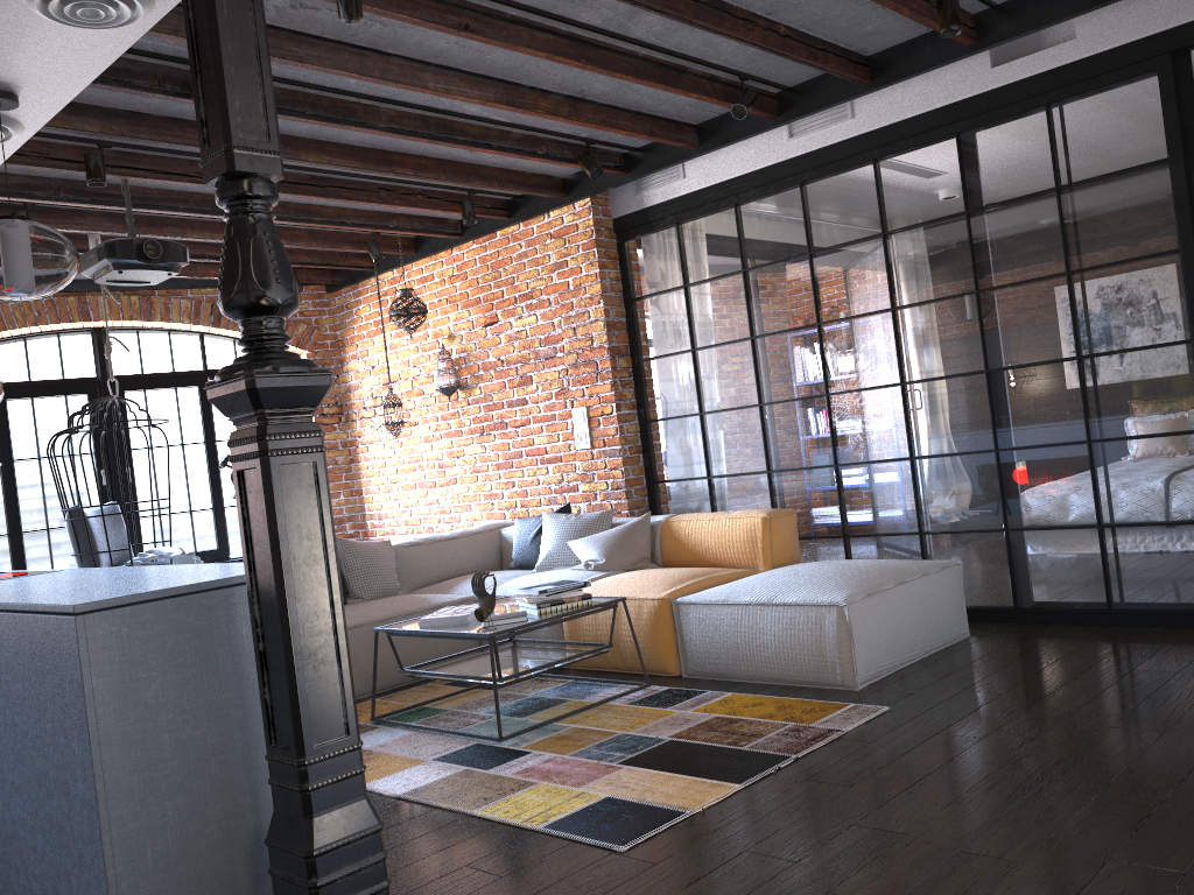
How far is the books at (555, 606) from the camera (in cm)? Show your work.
Opposite edges: (519, 607), (592, 601)
Physical size ≈ 30.4 cm
Size in the image = sqrt((592 - 519)^2 + (607 - 601)^2) = 73 px
Focal length ≈ 1030 px
Depth = focal length * physical size / size in the image = 1030 * 30.4 / 73 = 428.9 cm
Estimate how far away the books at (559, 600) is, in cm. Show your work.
Opposite edges: (519, 605), (591, 598)
Physical size ≈ 30.1 cm
Size in the image = sqrt((591 - 519)^2 + (605 - 598)^2) = 72 px
Depth = focal length * physical size / size in the image = 1030 * 30.1 / 72 = 430.6 cm
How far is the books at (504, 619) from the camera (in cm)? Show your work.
Opposite edges: (481, 623), (527, 620)
Physical size ≈ 18.3 cm
Size in the image = sqrt((527 - 481)^2 + (623 - 620)^2) = 46 px
Depth = focal length * physical size / size in the image = 1030 * 18.3 / 46 = 409.8 cm
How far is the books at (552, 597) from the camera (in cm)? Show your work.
Opposite edges: (524, 601), (590, 594)
Physical size ≈ 27.6 cm
Size in the image = sqrt((590 - 524)^2 + (601 - 594)^2) = 66 px
Depth = focal length * physical size / size in the image = 1030 * 27.6 / 66 = 430.7 cm
